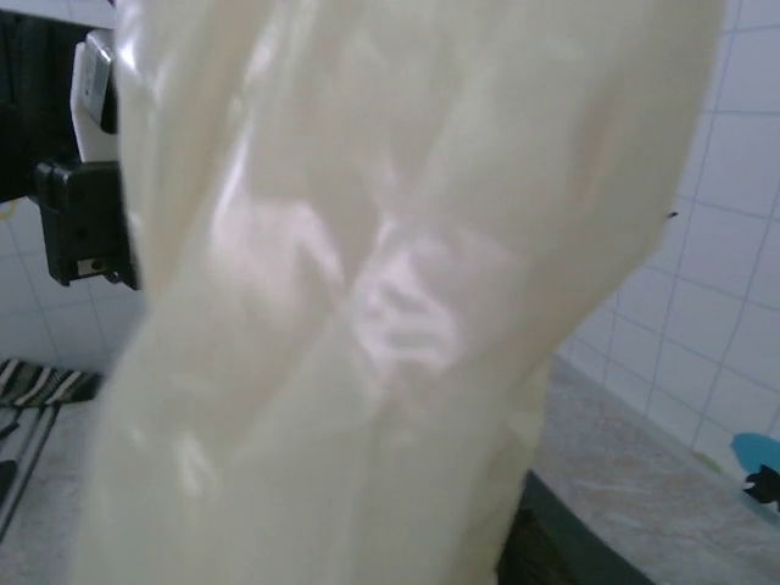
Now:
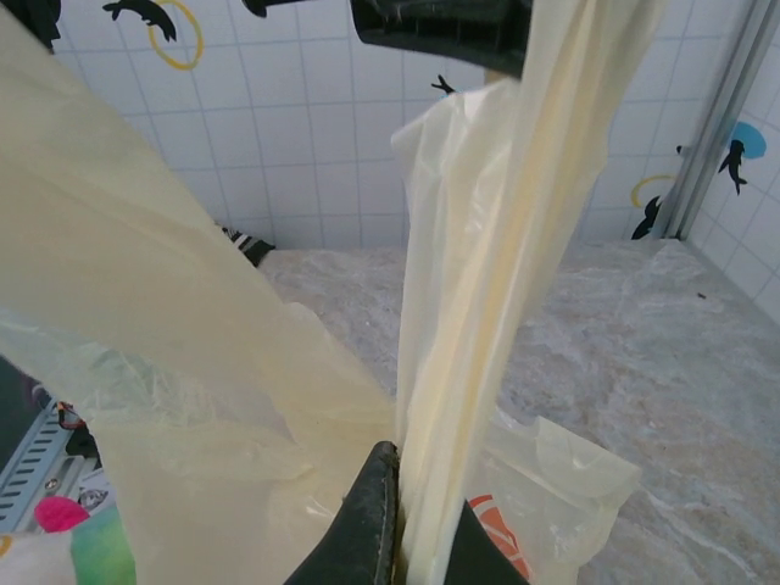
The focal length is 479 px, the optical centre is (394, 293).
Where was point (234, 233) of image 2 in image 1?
[65, 372]
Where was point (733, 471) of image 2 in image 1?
[536, 467]
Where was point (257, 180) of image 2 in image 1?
[88, 315]
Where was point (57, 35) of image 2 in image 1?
out of view
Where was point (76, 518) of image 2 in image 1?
out of view
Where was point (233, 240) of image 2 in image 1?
[65, 379]
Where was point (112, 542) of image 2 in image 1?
out of view
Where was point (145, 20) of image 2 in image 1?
out of view
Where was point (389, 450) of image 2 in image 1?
on the gripper
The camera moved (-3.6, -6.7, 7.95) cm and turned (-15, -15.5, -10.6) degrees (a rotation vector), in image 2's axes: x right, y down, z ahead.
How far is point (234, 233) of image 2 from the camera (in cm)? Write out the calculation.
In image 1: (65, 372)
Lens distortion: small
With the camera's turn undone = (65, 372) rotated by (15, 15.5, 10.6) degrees = (231, 200)
Parallax in y = 200 - 233 = -33 px
Pixels from centre = 200 - 293 = -93 px
Depth = (focal length * move down - pixels from centre * move ahead) / parallax = (479 * (-6.7) - (-93) * 7.95) / (-33) = (-3209.3 - (-739.35)) / (-33) = -2469.95 / (-33) = 74.8 cm
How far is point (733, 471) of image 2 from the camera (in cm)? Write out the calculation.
In image 1: (536, 467)
Lens distortion: small
With the camera's turn undone = (536, 467) rotated by (15, 15.5, 10.6) degrees = (651, 382)
Parallax in y = 382 - 471 = -89 px
Pixels from centre = 382 - 293 = 89 px
Depth = (focal length * move down - pixels from centre * move ahead) / parallax = (479 * (-6.7) - 89 * 7.95) / (-89) = (-3209.3 - 707.55) / (-89) = -3916.85 / (-89) = 44.0 cm
